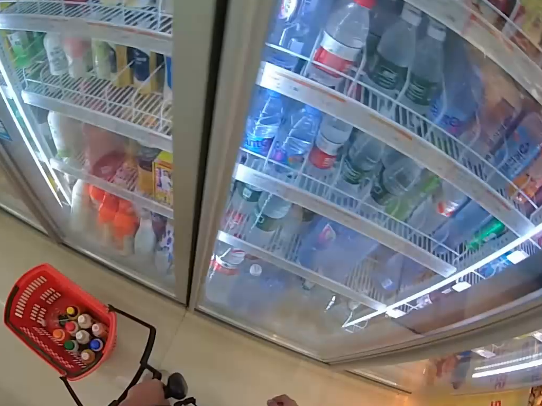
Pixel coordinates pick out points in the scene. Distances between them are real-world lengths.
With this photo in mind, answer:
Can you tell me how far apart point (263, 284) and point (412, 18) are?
39.49 inches

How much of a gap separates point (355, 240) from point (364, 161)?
0.375 m

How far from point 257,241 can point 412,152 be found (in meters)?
0.643

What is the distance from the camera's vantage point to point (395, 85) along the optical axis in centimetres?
53.7

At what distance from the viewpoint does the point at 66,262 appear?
4.568 ft

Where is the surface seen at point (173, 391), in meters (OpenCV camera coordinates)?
(-0.204, 0.422, 0.612)

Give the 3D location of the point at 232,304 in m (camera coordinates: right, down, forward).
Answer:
(-0.151, 0.422, 1.301)

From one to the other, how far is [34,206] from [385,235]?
3.932 feet

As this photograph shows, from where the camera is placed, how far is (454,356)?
130.7cm

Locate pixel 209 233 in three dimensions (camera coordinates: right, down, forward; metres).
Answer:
(-0.117, 0.058, 0.606)

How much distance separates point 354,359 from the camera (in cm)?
145.7

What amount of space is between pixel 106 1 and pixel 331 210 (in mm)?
699

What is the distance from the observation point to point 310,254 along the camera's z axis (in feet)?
3.394

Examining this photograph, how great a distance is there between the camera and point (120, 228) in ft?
3.895

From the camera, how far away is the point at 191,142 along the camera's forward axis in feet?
1.482

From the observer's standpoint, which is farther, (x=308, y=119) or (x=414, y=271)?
(x=414, y=271)

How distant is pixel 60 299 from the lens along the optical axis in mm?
1203

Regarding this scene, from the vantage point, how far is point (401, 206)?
0.681m

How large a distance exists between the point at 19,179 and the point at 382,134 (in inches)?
42.55
